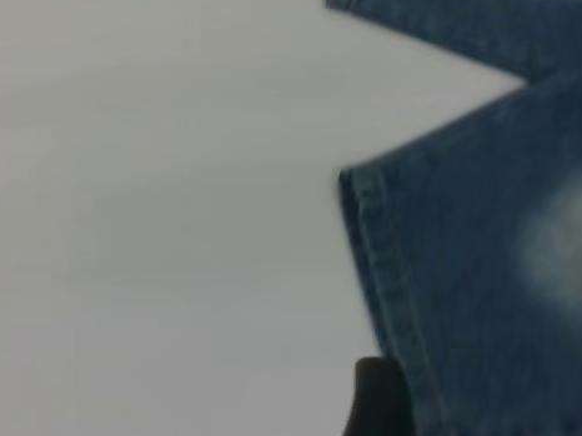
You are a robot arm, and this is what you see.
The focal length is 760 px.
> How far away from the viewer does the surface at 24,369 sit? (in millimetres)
410
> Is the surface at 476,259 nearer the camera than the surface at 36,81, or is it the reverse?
surface at 476,259
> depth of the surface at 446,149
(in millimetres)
444
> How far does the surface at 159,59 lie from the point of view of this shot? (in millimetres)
481
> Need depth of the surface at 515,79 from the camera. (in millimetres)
458
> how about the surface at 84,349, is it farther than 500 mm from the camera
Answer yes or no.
No.
